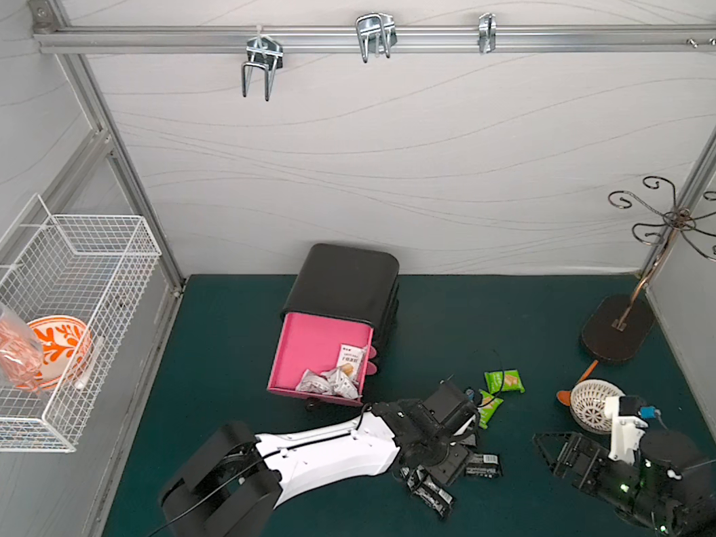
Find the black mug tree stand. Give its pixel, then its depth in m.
(619, 329), 1.123 m
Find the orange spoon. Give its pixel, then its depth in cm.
(564, 397), 100.6 cm
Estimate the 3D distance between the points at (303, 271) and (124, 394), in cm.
47.9
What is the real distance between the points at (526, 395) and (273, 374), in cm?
50.6
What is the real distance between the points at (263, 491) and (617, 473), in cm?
44.7
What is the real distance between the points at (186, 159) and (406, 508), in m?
0.810
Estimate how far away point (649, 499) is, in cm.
59.3
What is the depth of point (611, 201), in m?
0.907
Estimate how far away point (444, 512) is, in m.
0.857
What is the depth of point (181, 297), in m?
1.228
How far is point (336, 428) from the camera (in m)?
0.573
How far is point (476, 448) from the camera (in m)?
0.937
